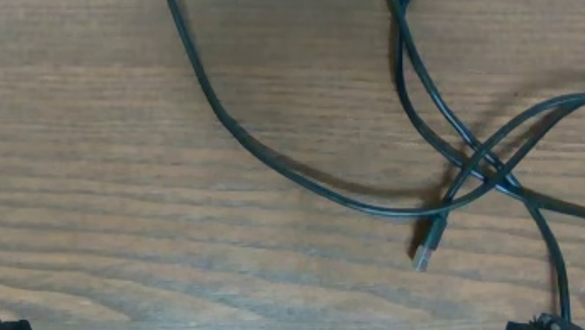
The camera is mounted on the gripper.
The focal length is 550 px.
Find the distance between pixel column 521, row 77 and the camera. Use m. It's roughly 0.319 metres from the lens.
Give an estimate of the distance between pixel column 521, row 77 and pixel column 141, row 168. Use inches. Roughly 8.8 inches.
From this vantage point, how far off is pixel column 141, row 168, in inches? The camera is 12.1 inches from pixel column 141, row 168.
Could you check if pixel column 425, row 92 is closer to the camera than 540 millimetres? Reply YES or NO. YES.
